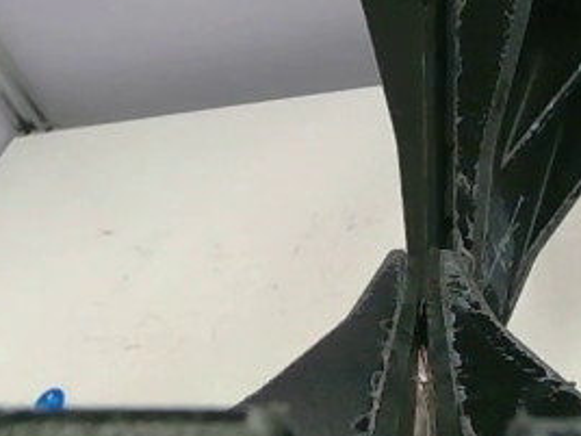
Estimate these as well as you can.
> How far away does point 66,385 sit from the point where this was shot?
67.2 cm.
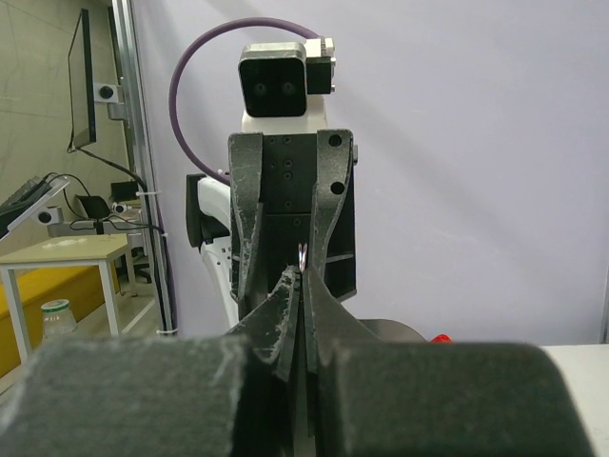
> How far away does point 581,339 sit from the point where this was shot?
85.8 cm.
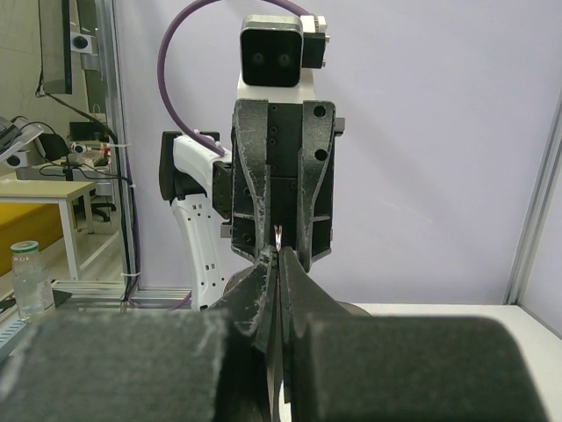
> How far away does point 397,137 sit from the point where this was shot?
79.4 cm.
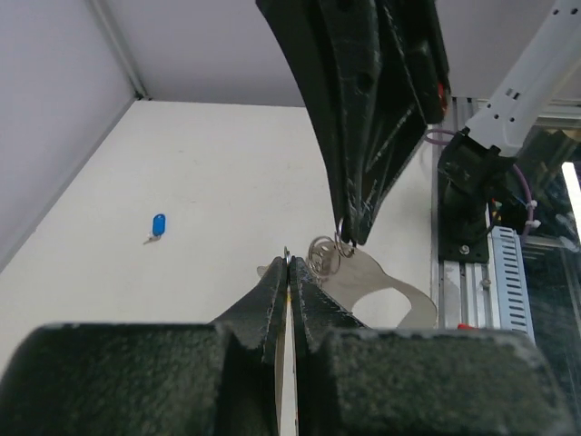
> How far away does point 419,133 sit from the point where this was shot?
20.0 cm.
